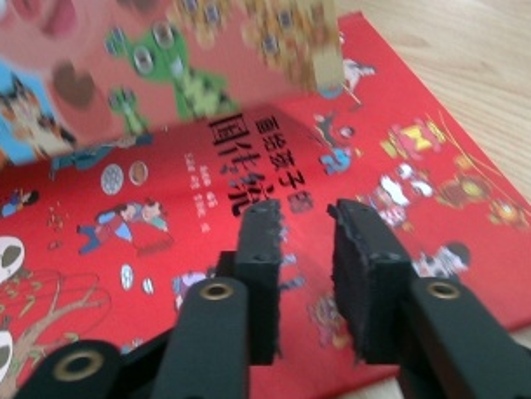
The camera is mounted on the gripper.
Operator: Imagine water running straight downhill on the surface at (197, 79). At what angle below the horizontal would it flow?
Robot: About 63 deg
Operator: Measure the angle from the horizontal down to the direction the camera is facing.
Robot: About 54 deg
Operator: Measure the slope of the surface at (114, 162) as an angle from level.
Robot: About 0 deg
